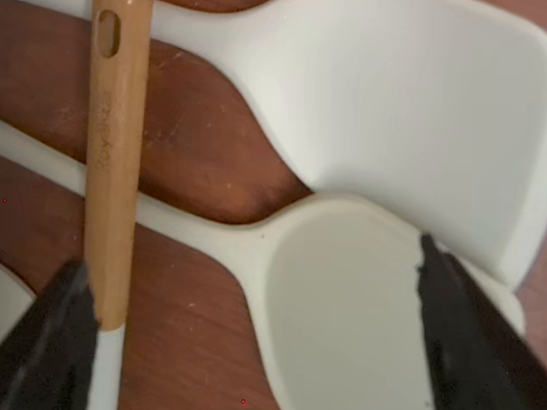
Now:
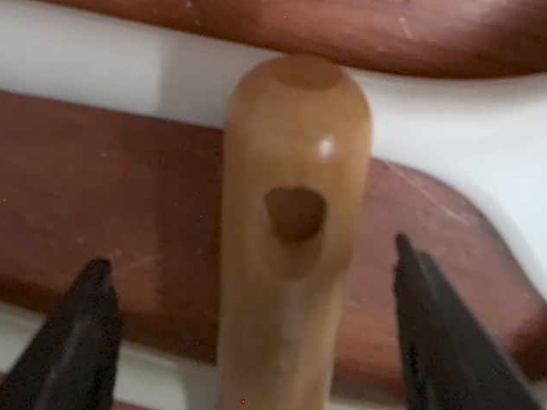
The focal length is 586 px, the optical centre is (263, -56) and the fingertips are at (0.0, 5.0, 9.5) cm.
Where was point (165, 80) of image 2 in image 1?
[91, 1]
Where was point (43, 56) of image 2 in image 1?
out of view
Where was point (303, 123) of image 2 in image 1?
out of view
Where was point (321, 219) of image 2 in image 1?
[119, 29]
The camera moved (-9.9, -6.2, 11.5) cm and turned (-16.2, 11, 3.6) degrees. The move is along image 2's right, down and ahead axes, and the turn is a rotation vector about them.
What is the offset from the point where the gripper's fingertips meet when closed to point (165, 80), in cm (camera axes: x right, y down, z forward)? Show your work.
In image 1: (91, 1)
Lens distortion: small
With the camera's turn undone = (91, 1) rotated by (16.2, -11, -3.6) degrees = (-44, -153)
Parallax in y = -153 - 80 = -233 px
Pixels from centre = -153 - (-56) = -97 px
Depth = (focal length * move down - pixels from centre * move ahead) / parallax = (586 * (-6.2) - (-97) * 11.5) / (-233) = (-3633.2 - (-1115.5)) / (-233) = -2517.7 / (-233) = 10.8 cm
Right of the camera ~ -1.8 cm
Down from the camera ~ 2.3 cm
From the fingertips = (right, down, depth) - fingertips = (-1.8, 2.3, 10.8) - (0.0, 5.0, 9.5) = (-1.8, -2.7, 1.3) cm
Between the fingers? no
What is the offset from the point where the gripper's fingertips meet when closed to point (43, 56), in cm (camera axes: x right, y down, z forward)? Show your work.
In image 1: out of view, so can't triangulate
Estimated depth ~ 11.0 cm
Right of the camera = (x - centre x) * depth / focal length = (43 - 263) * 11.0 / 586 = -4.1 cm
Down from the camera = (y - centre y) * depth / focal length = (56 - (-56)) * 11.0 / 586 = 2.1 cm
From the fingertips = (right, down, depth) - fingertips = (-4.1, 2.1, 11.0) - (0.0, 5.0, 9.5) = (-4.1, -2.9, 1.5) cm
Between the fingers? no
